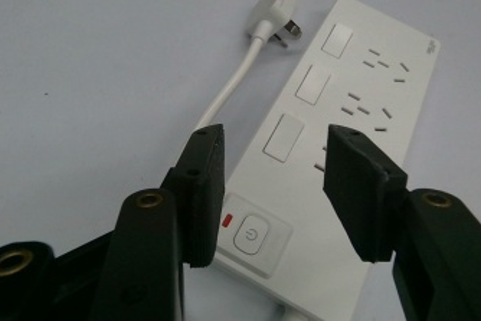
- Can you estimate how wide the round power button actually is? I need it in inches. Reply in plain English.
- Around 0.5 inches, I'd say.
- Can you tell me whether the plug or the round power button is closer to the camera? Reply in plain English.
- That would be the round power button.
